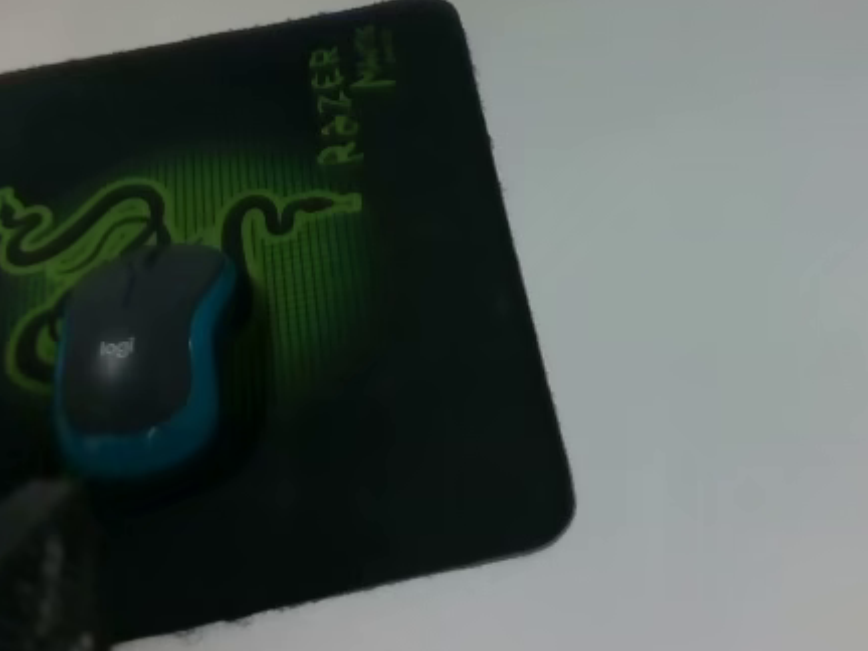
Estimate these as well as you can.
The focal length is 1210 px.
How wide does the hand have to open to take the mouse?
About 0.053 metres.
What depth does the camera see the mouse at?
I'd estimate 0.393 metres.
